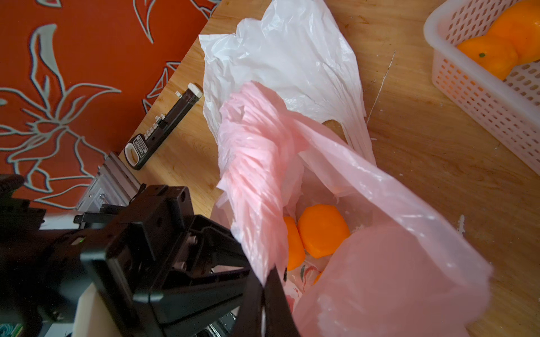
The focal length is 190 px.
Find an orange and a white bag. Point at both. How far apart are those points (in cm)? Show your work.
Orange: pixel (323, 229), depth ≈ 27.4 cm
White bag: pixel (291, 52), depth ≈ 39.3 cm
Difference across the image ≈ 30.8 cm
Depth difference = 39.3 - 27.4 = 11.9 cm
Distance = √(difference across the image² + depth difference²) = √(30.8² + 11.9²) = 33.0 cm
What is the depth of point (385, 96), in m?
0.340
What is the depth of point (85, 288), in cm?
11.4
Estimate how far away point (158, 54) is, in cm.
58.0
